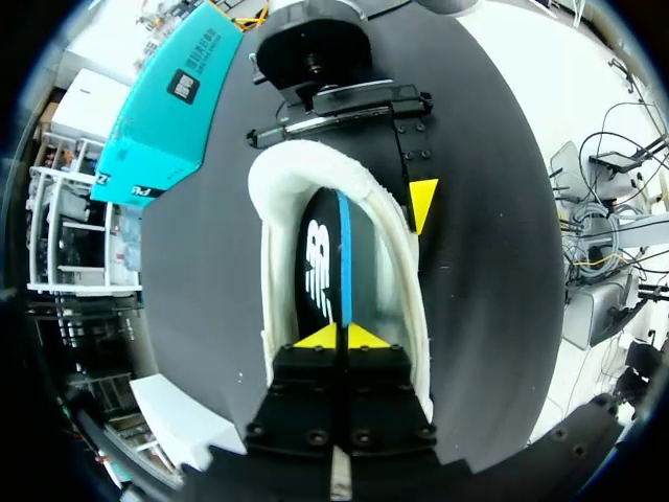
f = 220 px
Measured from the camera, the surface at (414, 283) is 9.6cm away.
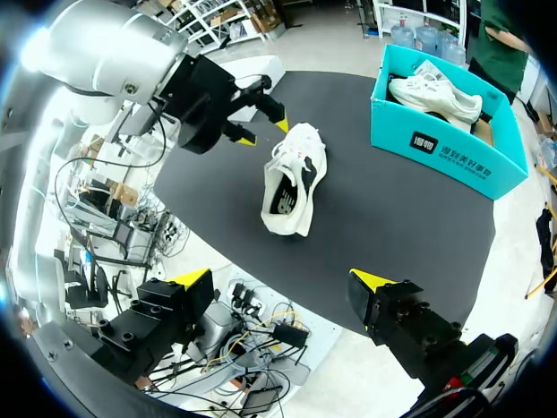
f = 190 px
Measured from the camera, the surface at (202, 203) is 57.1cm away.
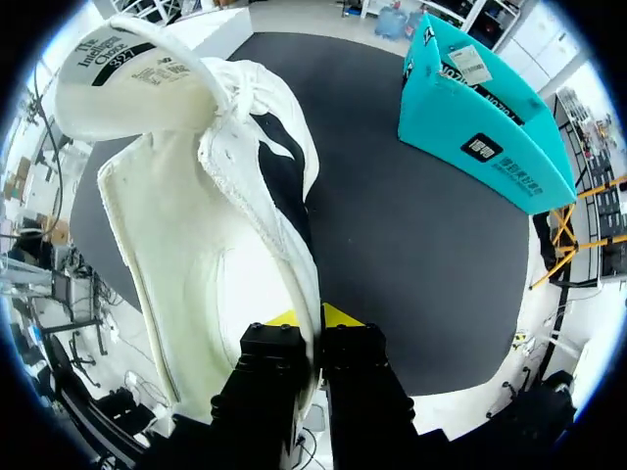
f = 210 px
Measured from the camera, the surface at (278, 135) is 10.6cm away.
